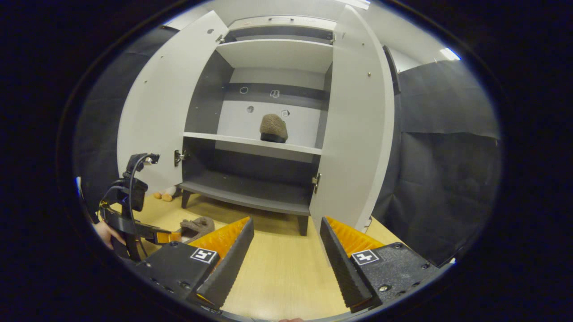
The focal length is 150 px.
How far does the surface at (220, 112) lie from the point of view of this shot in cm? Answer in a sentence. Looking through the camera, the surface at (220, 112) is about 63.1 centimeters away.
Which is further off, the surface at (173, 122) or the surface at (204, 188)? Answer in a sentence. Between the surface at (204, 188) and the surface at (173, 122), the one that lies farther from the camera is the surface at (204, 188).
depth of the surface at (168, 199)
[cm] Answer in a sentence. The z-distance from the camera to the surface at (168, 199) is 43.8 centimeters.
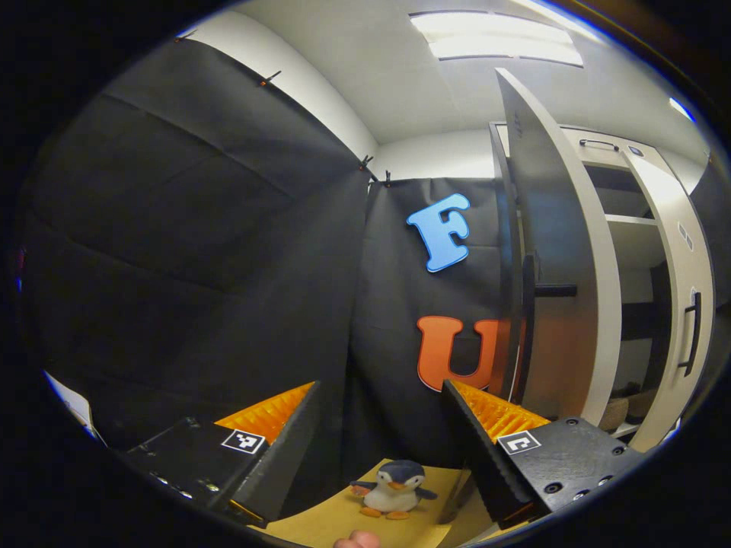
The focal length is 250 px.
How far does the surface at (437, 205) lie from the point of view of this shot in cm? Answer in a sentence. Looking through the camera, the surface at (437, 205) is about 104.5 centimeters away.
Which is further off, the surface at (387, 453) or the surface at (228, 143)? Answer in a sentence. Between the surface at (228, 143) and the surface at (387, 453), the one that lies farther from the camera is the surface at (387, 453).
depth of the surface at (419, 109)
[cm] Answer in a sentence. The z-distance from the camera to the surface at (419, 109) is 159.9 centimeters.
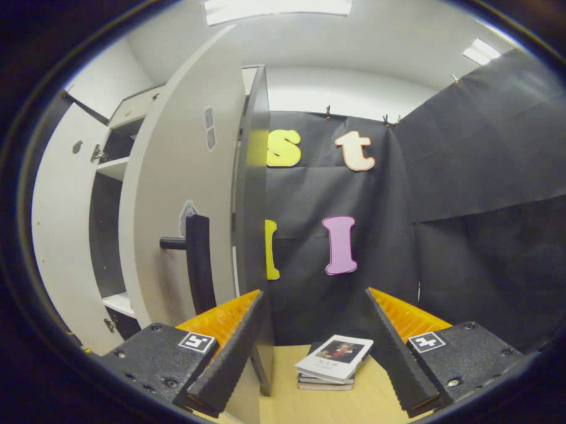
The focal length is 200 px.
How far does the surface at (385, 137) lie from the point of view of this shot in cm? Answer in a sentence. Looking through the camera, the surface at (385, 137) is about 96.3 centimeters away.
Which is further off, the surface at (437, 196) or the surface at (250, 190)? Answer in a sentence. Between the surface at (250, 190) and the surface at (437, 196), the one that lies farther from the camera is the surface at (437, 196).
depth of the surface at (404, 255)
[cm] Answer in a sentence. The z-distance from the camera to the surface at (404, 255) is 81.5 centimeters.
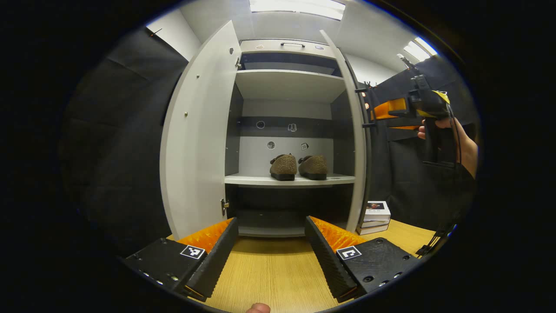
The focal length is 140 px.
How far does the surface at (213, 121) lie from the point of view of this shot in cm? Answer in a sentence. Looking through the camera, the surface at (213, 121) is about 31.8 centimeters away.
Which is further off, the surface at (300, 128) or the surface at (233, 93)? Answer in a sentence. Between the surface at (233, 93) and the surface at (300, 128), the one that lies farther from the camera is the surface at (300, 128).
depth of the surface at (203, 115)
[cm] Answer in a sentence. The z-distance from the camera to the surface at (203, 115) is 26.0 centimeters.
